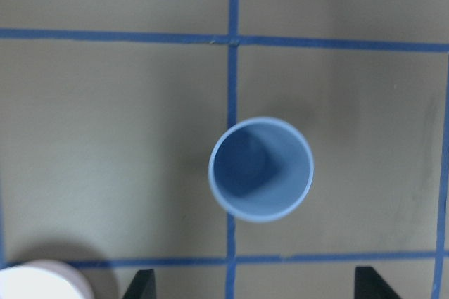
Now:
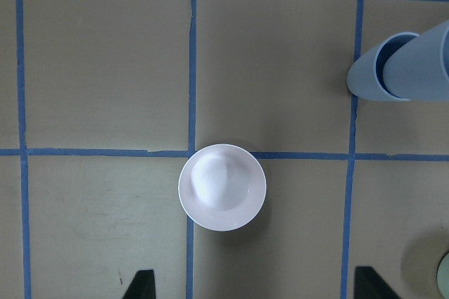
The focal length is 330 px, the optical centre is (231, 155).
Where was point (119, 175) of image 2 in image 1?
out of view
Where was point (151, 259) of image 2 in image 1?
out of view
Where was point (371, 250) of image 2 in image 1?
out of view
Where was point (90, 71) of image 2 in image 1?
out of view
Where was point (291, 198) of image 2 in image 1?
out of view
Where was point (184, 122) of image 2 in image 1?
out of view
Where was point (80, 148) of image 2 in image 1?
out of view
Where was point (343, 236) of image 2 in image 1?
out of view
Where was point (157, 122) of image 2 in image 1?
out of view
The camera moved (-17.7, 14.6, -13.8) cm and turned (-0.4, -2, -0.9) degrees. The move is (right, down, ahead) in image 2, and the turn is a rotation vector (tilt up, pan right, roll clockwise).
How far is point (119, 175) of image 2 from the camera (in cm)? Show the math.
Same point in image 1: out of view, so can't triangulate
Estimated depth ≈ 49.0 cm
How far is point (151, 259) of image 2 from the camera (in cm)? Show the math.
Same point in image 1: out of view, so can't triangulate
Estimated depth ≈ 50.9 cm
